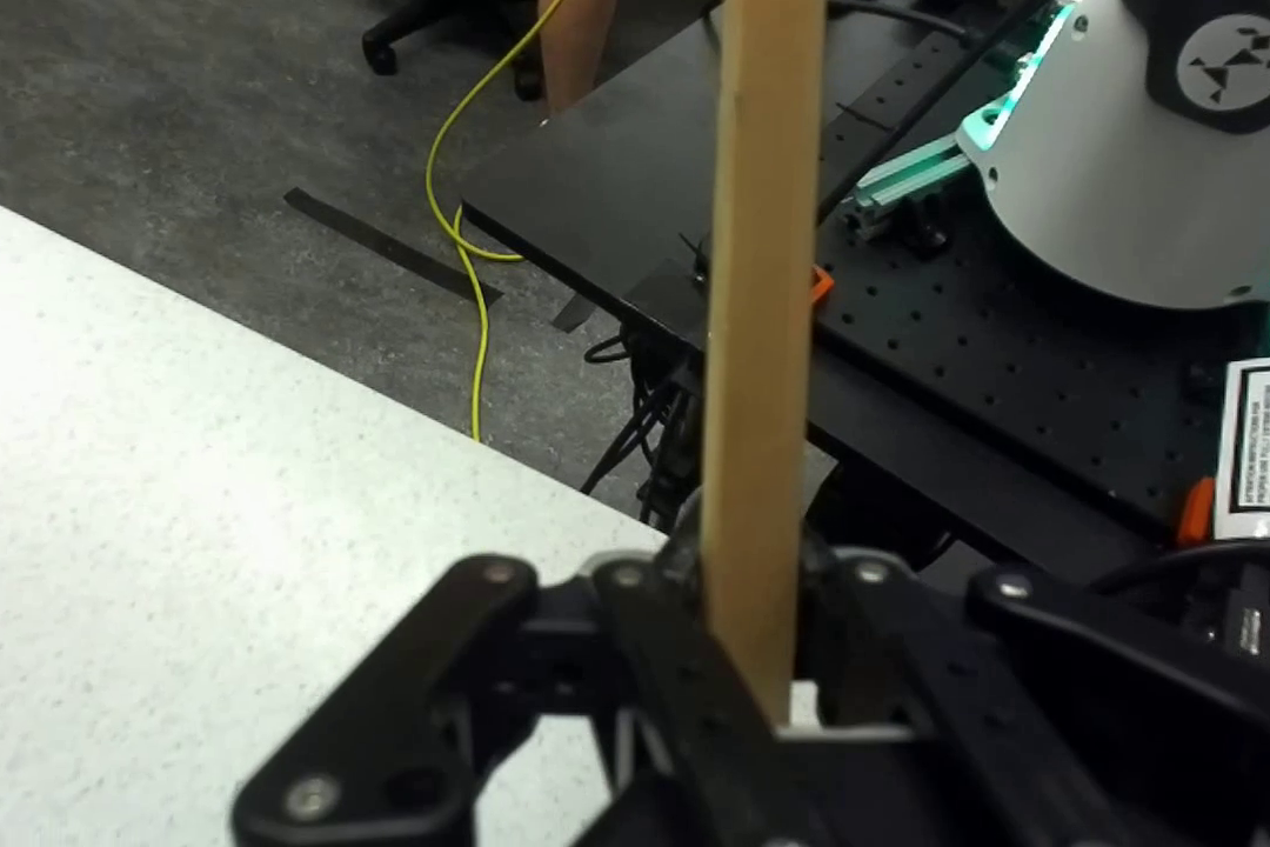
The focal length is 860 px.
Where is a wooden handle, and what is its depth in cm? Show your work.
Position in the image: (762, 295)
Edges: (705, 356), (809, 361)
Size in the image = sqrt((809 - 705)**2 + (361 - 356)**2) = 104 px
Physical size ~ 1.6 cm
Depth = focal length * physical size / size in the image = 860 * 1.6 / 104 = 13.2 cm
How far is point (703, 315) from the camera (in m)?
0.45
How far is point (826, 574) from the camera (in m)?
0.13
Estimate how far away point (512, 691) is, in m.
0.12
